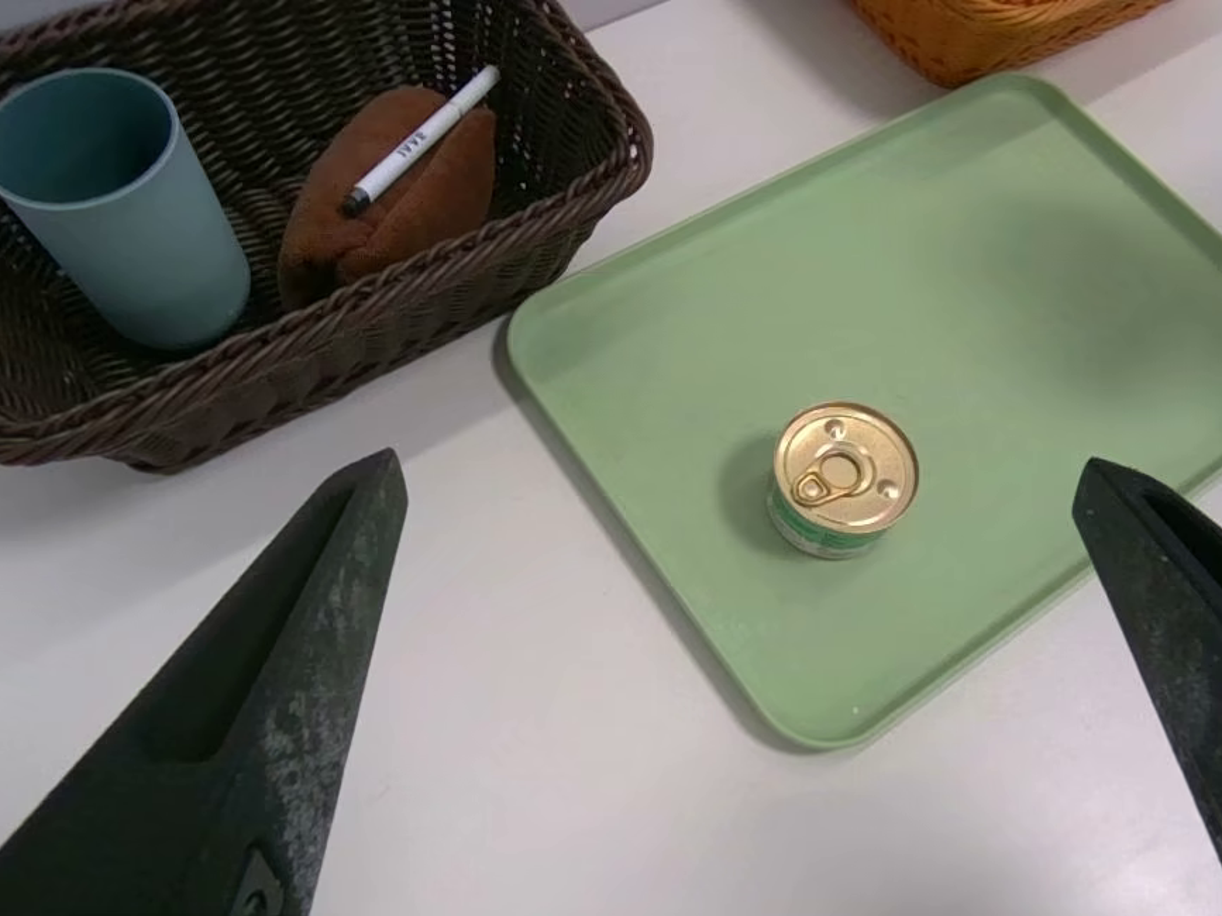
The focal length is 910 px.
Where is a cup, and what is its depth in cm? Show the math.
Location: (85, 157)
Edge pixels: (58, 263), (191, 148)
Span in the image = sqrt((191 - 58)^2 + (263 - 148)^2) = 176 px
Physical span ≈ 7.1 cm
Distance = focal length * physical span / span in the image = 910 * 7.1 / 176 = 36.7 cm
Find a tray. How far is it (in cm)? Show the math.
Location: (969, 279)
Edge pixels: (781, 176), (1079, 572)
Span in the image = sqrt((1079 - 781)^2 + (572 - 176)^2) = 496 px
Physical span ≈ 26.7 cm
Distance = focal length * physical span / span in the image = 910 * 26.7 / 496 = 49.0 cm
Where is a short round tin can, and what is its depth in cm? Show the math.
Location: (843, 462)
Edge pixels: (781, 534), (892, 422)
Span in the image = sqrt((892 - 781)^2 + (534 - 422)^2) = 158 px
Physical span ≈ 7.2 cm
Distance = focal length * physical span / span in the image = 910 * 7.2 / 158 = 41.5 cm
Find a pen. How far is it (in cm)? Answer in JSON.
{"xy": [461, 103], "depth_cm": 42.4}
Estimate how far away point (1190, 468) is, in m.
0.454
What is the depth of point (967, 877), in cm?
36.8
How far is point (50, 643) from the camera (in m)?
0.384
